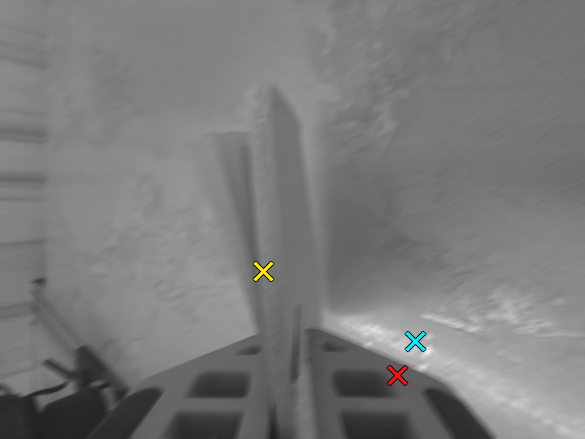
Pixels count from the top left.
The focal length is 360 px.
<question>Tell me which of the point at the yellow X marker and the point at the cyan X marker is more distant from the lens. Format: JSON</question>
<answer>{"result": "point at the cyan X marker"}</answer>
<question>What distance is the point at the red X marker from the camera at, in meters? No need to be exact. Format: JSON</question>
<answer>{"result_m": 0.07}</answer>
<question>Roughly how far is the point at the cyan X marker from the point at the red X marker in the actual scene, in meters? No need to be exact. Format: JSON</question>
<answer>{"result_m": 0.13}</answer>
